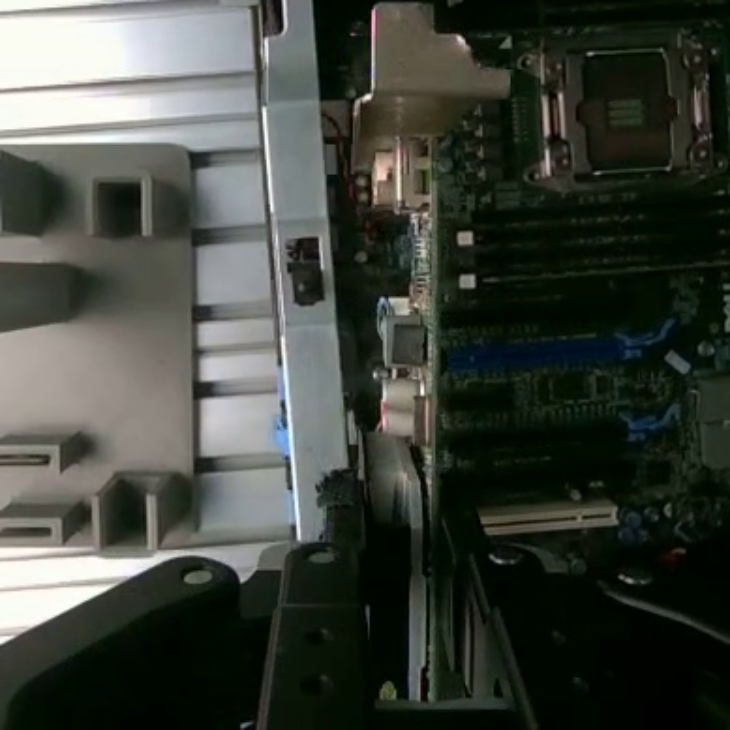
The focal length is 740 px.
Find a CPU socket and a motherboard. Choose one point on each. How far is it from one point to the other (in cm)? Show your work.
CPU socket: pixel (625, 100), depth ≈ 36.3 cm
Motherboard: pixel (663, 241), depth ≈ 36.6 cm
Offset across the image ≈ 7.2 cm
Depth offset = 36.6 − 36.3 = 0.3 cm
Straight-line distance = √(offset across the image² + depth offset²) = √(7.2² + 0.3²) = 7.2 cm
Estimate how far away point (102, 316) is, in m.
0.379
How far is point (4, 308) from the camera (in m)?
0.296
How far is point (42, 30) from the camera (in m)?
0.379
